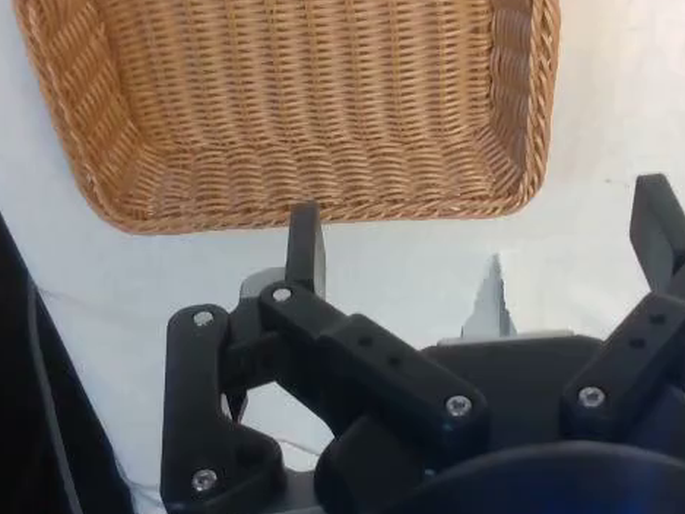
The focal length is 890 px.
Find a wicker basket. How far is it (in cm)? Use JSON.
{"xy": [222, 94], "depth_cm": 58.3}
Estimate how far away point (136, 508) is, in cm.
95.9
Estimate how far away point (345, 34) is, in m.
0.55
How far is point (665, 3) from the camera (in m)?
0.55
